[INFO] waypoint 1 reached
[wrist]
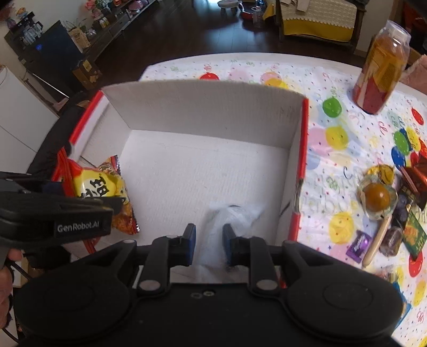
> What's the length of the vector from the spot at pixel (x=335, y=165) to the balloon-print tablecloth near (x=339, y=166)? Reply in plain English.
I get 0.006 m.
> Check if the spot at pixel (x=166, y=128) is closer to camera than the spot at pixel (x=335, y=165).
no
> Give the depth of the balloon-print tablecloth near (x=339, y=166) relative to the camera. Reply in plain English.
Somewhere near 0.247 m.
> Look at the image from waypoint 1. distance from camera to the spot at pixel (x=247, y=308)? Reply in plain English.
It's about 0.047 m away.
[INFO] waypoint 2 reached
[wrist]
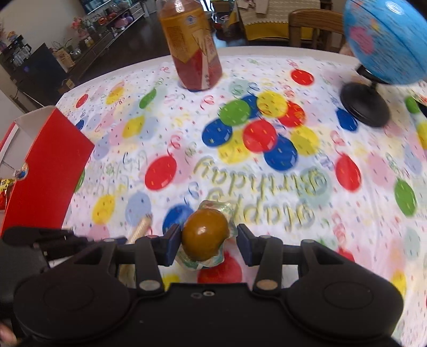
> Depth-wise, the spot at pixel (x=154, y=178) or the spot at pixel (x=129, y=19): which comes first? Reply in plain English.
It's the spot at pixel (x=154, y=178).
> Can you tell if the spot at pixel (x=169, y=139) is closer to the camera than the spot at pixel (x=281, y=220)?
no
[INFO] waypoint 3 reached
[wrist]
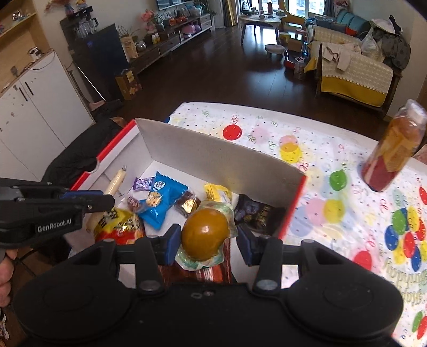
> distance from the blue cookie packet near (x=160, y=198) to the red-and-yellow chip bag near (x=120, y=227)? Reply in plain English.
It's about 0.079 m.
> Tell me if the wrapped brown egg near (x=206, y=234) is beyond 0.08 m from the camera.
yes
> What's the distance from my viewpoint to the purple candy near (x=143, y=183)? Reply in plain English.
I'd say 0.352 m.
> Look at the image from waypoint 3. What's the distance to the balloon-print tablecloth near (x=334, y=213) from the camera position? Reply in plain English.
About 0.282 m.
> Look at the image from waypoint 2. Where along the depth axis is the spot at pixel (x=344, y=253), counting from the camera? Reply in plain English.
Approximately 0.163 m.
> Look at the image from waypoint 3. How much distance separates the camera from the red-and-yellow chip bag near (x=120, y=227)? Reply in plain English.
Depth: 0.253 m.
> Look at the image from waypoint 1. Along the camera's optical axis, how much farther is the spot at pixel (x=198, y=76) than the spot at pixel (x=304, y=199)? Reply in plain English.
The spot at pixel (x=198, y=76) is 0.121 m farther back.
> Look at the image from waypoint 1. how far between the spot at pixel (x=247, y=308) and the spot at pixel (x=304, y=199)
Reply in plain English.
Best guess: 0.226 m.
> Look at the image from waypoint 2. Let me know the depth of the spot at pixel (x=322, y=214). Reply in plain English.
It's 0.187 m away.
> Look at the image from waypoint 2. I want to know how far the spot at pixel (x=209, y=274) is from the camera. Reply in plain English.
About 0.187 m from the camera.
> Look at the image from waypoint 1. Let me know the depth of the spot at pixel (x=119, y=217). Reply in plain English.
It's about 0.205 m away.
